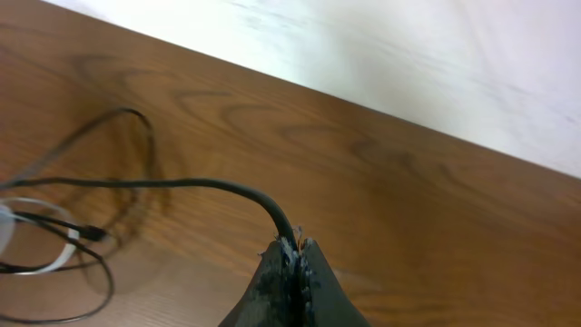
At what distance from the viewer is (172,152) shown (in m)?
0.49

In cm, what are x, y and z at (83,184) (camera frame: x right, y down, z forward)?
(-32.1, 3.6, 45.9)

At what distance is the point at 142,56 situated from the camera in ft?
1.81

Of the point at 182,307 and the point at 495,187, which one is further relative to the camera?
the point at 495,187

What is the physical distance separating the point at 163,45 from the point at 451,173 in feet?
1.95

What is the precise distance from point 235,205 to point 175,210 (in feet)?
0.30

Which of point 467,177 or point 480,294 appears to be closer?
point 480,294

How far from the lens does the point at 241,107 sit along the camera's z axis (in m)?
0.54

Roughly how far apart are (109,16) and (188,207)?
15.78 inches

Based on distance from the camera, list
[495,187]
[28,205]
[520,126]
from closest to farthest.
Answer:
[28,205]
[520,126]
[495,187]

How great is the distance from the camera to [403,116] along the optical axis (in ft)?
1.84

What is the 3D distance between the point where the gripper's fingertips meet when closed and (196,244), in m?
0.39

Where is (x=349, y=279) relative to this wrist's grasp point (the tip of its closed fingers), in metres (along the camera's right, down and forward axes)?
(0.095, 0.146, 0.358)

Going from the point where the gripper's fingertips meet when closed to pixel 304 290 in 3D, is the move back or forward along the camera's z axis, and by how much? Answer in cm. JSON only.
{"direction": "back", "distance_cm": 2.9}

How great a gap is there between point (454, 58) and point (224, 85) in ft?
1.24

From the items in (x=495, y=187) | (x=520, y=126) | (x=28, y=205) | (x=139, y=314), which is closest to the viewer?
(x=139, y=314)

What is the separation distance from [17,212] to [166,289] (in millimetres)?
253

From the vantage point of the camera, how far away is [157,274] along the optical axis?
42.6 centimetres

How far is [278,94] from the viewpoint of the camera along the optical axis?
0.56 m

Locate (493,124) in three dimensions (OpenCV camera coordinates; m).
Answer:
(0.357, -0.064, 0.506)

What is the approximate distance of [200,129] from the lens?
51.4cm

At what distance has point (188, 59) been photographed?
1.843ft

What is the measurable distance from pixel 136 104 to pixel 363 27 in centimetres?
39.7

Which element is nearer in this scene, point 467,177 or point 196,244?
point 196,244

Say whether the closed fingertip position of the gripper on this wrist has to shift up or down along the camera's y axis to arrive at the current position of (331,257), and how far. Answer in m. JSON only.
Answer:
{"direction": "down", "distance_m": 0.115}

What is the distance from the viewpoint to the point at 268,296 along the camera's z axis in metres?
0.06

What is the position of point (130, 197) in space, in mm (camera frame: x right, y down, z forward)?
(-247, 56, 461)
